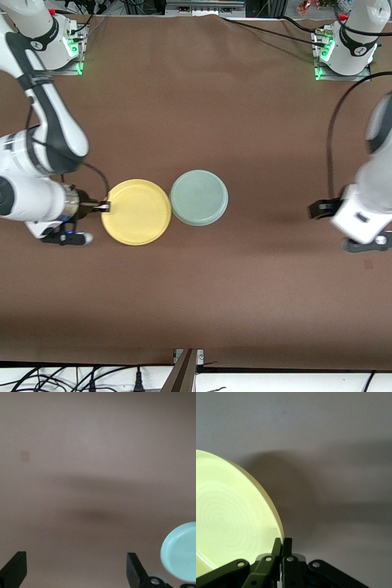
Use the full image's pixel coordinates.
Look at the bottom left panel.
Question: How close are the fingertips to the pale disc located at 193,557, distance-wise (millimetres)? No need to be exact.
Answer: ~443 mm

